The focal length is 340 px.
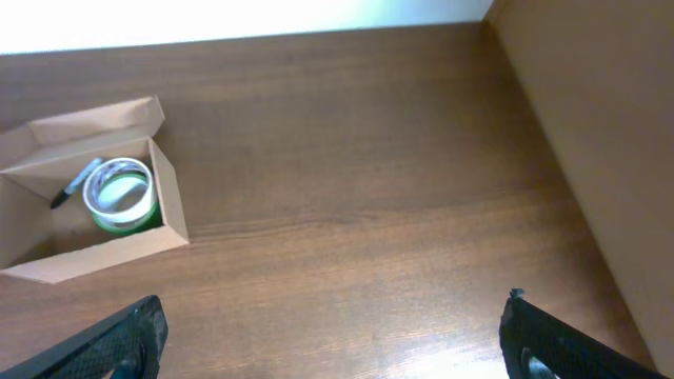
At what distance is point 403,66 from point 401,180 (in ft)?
0.87

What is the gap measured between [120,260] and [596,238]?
77.8 cm

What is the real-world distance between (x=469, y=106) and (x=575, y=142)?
0.652ft

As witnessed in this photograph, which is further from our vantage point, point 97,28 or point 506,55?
point 506,55

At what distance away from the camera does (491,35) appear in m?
0.78

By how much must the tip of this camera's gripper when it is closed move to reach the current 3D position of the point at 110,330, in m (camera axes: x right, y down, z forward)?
(-0.048, -0.004, -0.022)

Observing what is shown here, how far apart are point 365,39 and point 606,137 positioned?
48.0 cm

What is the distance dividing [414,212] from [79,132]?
1.926ft

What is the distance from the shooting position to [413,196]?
597mm

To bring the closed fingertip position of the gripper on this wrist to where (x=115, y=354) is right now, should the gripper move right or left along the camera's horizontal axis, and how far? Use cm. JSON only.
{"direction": "left", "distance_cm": 4.7}

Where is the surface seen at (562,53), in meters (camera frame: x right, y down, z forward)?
(0.415, -0.245, 0.614)

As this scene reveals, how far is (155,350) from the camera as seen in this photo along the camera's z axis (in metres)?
0.09

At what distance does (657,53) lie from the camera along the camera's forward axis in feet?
1.53

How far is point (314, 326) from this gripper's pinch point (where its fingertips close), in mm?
435

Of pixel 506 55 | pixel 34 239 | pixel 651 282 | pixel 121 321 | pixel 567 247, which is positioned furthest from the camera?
pixel 506 55

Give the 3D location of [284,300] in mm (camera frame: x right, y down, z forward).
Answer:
(-73, 166, 506)

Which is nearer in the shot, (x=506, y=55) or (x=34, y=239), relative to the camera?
(x=34, y=239)

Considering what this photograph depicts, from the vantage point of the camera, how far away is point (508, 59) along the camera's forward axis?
756 mm

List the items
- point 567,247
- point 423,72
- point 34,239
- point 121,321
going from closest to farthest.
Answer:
point 121,321
point 34,239
point 567,247
point 423,72

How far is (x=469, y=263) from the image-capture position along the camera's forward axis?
560 millimetres

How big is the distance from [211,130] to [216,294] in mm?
284

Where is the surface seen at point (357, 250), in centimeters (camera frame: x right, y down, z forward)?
(3.8, 9.9, 54.8)

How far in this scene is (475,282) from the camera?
0.55 meters

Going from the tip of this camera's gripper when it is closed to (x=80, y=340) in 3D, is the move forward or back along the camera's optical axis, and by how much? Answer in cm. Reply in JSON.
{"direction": "back", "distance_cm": 2.7}

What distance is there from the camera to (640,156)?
506mm

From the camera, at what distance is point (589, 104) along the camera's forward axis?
1.896 ft
